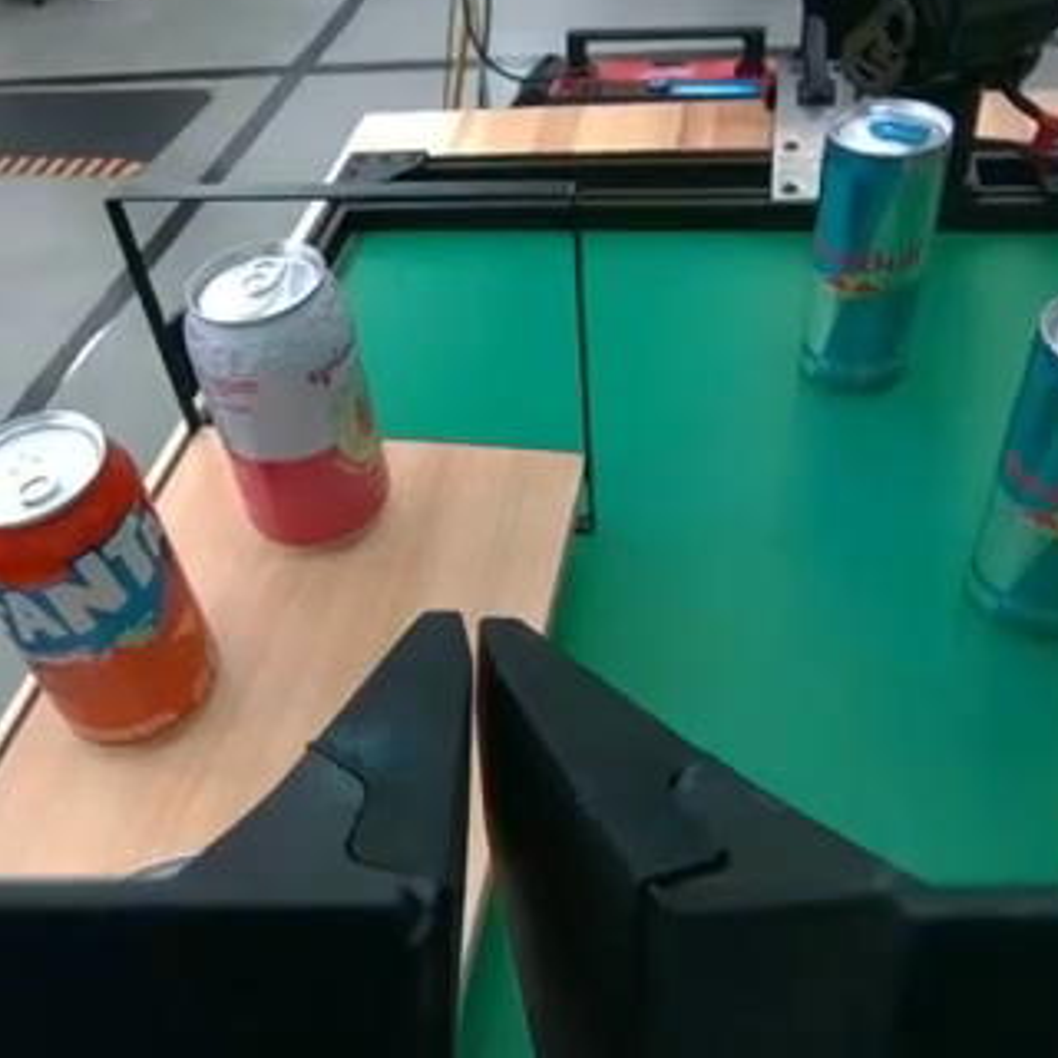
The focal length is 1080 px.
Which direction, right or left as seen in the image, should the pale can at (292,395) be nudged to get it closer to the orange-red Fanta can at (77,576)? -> left
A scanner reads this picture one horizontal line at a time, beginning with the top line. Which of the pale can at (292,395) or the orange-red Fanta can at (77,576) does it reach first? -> the pale can
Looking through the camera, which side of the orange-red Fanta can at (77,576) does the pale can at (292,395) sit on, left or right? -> right
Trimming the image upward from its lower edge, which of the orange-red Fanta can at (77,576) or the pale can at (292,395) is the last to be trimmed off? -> the pale can
